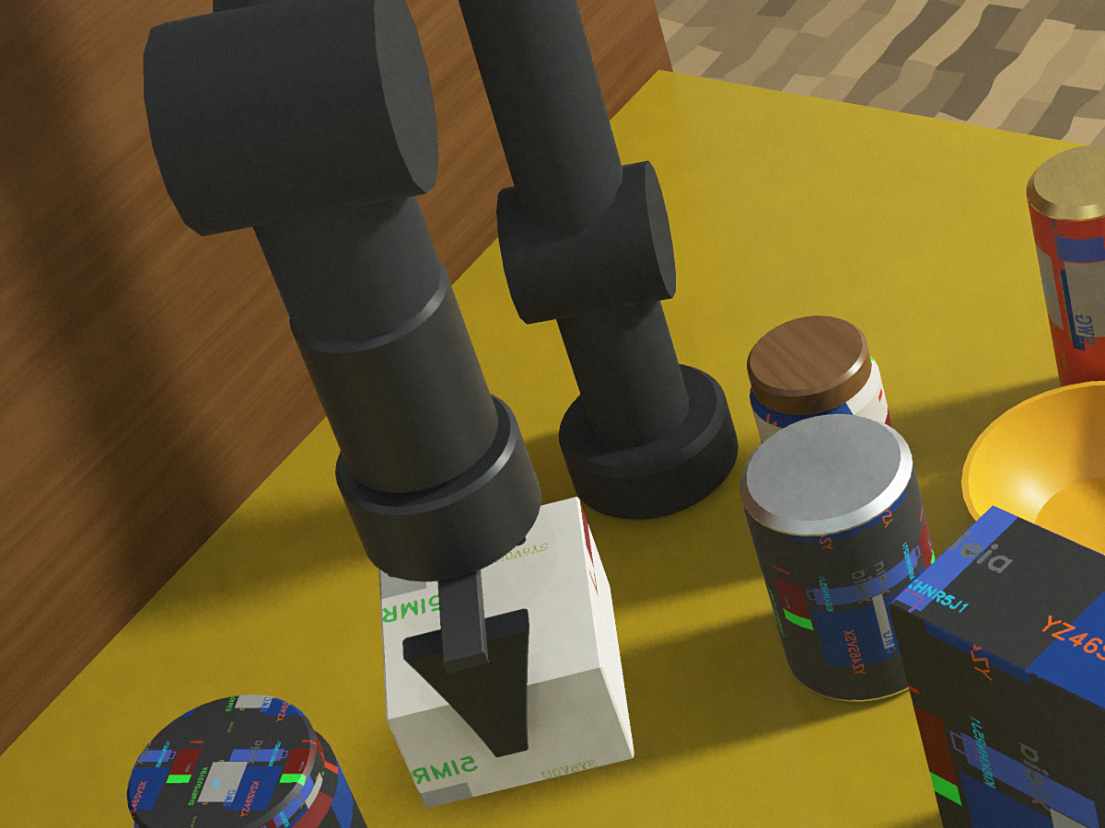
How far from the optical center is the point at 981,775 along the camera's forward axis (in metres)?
1.022

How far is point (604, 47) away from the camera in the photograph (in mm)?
1554

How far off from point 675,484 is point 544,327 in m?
0.184

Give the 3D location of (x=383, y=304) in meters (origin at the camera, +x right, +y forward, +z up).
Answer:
(-0.051, 0.809, 0.033)

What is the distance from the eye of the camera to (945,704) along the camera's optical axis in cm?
100.8

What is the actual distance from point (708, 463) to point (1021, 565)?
31.7 centimetres

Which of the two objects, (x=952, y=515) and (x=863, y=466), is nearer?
(x=863, y=466)

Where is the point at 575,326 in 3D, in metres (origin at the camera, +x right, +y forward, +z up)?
(0.010, 1.249, 0.041)

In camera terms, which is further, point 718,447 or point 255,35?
point 718,447

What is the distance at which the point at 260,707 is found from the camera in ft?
3.633

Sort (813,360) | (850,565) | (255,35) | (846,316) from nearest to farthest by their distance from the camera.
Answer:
(255,35) < (850,565) < (813,360) < (846,316)

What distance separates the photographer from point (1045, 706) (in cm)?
95.5

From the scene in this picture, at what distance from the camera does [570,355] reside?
127.4 cm

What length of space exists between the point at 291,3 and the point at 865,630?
473 millimetres

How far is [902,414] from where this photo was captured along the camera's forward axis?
4.308 ft

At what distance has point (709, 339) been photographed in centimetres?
139.6

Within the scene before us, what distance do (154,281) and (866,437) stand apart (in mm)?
373

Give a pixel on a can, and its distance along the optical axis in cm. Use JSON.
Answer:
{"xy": [837, 548], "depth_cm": 111.3}
